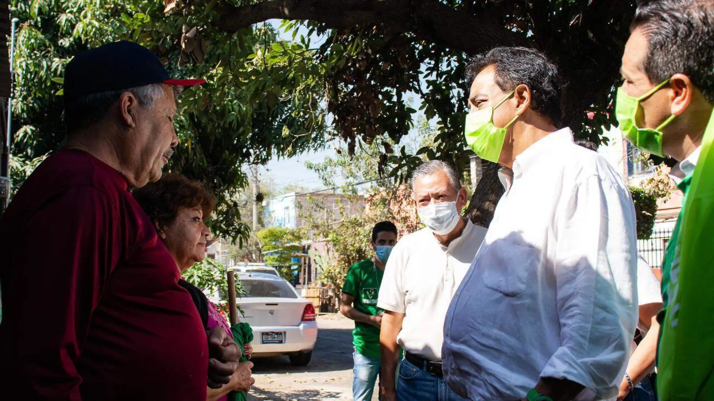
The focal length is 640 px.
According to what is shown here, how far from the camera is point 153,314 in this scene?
177cm

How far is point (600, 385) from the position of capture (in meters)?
1.73

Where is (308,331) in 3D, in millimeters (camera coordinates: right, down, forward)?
(-843, 2267, 11086)

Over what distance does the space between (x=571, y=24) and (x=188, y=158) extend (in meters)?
6.80

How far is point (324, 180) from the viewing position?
89.9 ft

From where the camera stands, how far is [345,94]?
6281 millimetres

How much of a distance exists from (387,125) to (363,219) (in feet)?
58.0

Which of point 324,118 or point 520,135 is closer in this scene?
point 520,135

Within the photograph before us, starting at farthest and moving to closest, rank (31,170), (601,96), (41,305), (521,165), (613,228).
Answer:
(31,170) > (601,96) > (521,165) > (613,228) > (41,305)

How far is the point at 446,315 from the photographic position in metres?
2.13

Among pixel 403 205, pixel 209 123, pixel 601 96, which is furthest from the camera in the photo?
pixel 403 205

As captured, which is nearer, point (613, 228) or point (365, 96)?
point (613, 228)

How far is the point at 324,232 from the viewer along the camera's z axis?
27.0m

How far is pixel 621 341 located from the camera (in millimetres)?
1764

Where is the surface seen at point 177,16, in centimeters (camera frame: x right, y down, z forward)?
(-143, -147, 511)

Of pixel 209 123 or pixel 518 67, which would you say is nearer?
pixel 518 67

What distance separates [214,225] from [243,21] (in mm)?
5512

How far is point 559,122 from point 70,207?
1.65m

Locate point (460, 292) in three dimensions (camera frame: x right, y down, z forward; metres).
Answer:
(0.34, 0.30, 2.09)

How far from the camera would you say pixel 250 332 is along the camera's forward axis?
114 inches

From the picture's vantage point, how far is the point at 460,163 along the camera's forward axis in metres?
6.12

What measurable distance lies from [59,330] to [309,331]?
982 centimetres

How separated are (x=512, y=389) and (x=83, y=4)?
37.0 feet
